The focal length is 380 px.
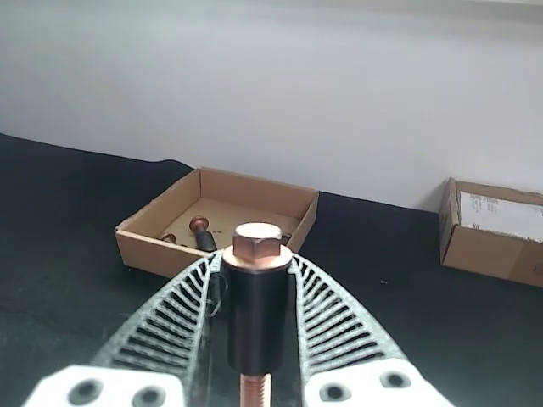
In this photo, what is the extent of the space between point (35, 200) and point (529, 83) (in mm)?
584

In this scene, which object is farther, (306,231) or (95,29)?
(95,29)

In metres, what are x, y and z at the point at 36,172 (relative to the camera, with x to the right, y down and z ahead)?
(-0.337, -0.035, 0.560)

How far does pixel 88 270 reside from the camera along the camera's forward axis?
0.378 meters

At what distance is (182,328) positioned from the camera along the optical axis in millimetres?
95

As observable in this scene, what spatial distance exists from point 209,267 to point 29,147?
0.653 meters

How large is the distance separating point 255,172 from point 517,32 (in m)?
0.339

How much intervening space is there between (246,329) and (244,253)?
0.079 feet

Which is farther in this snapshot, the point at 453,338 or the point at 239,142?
the point at 239,142

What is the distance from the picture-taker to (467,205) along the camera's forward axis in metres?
0.437

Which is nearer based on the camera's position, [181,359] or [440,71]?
[181,359]

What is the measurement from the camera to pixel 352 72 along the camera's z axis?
1.447ft

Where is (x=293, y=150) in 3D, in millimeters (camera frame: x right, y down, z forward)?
(33, -62, 515)

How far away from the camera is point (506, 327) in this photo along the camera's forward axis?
0.331m

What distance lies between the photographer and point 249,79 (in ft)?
1.590

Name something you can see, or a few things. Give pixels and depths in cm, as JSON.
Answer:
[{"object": "black sleeve", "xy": [256, 318], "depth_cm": 12.0}, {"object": "open cardboard box", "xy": [140, 240], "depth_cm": 36.3}, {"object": "copper bolt", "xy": [256, 243], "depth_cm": 12.0}]

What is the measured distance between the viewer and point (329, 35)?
0.427 m

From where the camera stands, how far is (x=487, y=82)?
40.3 cm
